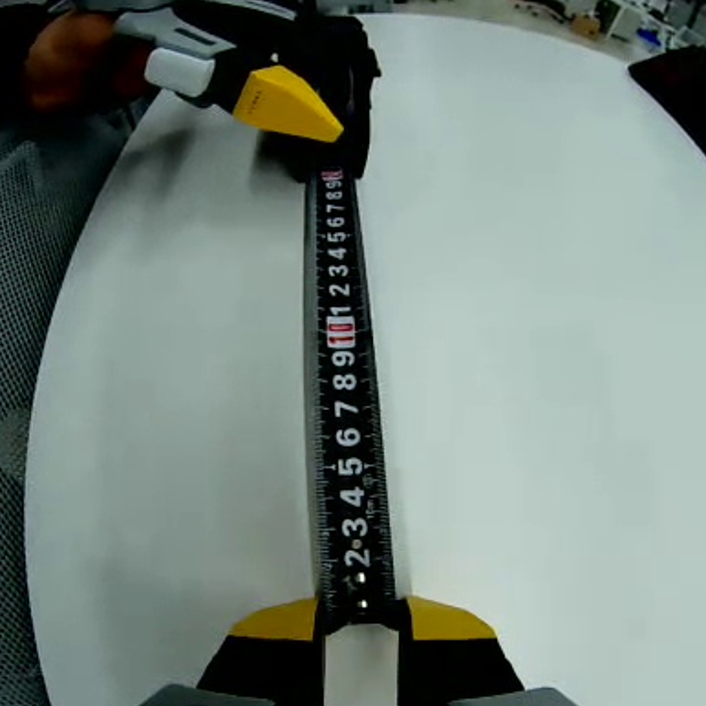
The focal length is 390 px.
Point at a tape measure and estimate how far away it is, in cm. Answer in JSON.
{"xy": [348, 476], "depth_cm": 11.7}
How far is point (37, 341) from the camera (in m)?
0.159
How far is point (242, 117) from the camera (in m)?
0.139
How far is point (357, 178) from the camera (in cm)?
17.8
